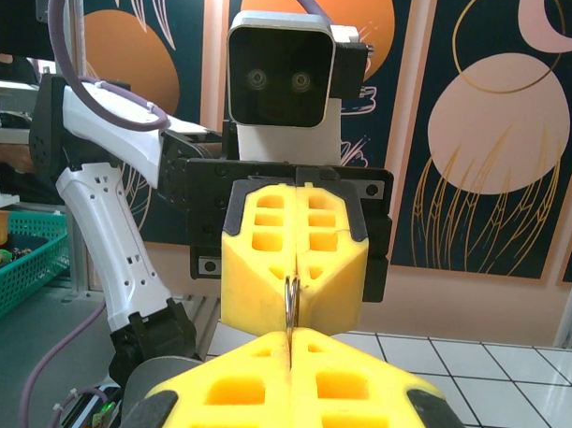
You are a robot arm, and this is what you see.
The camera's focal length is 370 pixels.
How far back is pixel (42, 411) relative to pixel (213, 195), as seen by the camera?
1) 505 mm
2) 284 mm
3) 160 mm
=> 2
distance from camera to pixel (205, 206)?
1) 24 mm
2) 176 mm
3) 91 mm
4) 47 mm
=> 2
Is pixel (297, 60) in excess of 400 mm from the lens?
1) No
2) Yes
=> 1
Depth estimate for pixel (287, 50), please.
1) 462 mm
2) 151 mm
3) 86 mm
4) 264 mm
=> 2
I need to know which of pixel (76, 339) and pixel (491, 308) is farther from the camera.
1) pixel (491, 308)
2) pixel (76, 339)
=> 1
